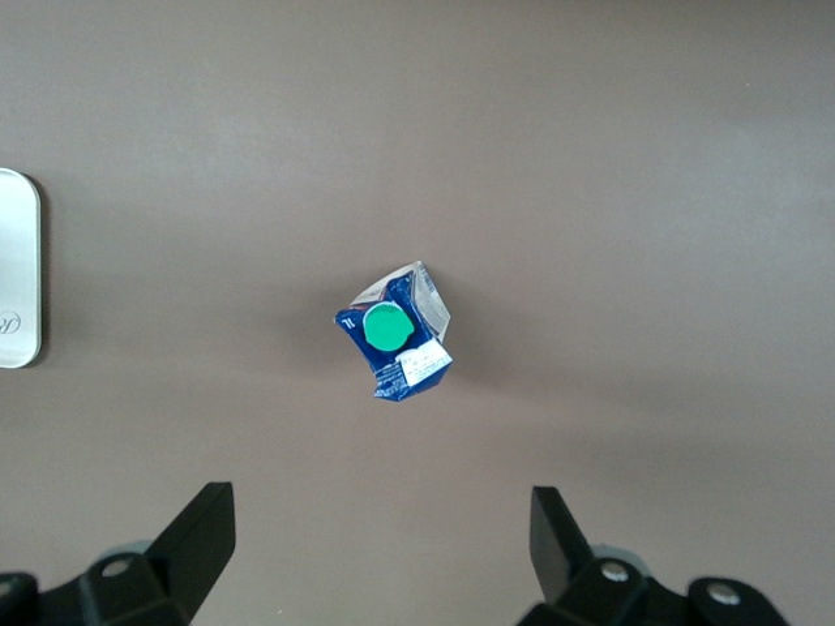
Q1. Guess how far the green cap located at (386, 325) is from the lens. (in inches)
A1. ~13.9 inches

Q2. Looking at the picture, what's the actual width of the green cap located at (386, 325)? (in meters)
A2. ~0.034 meters

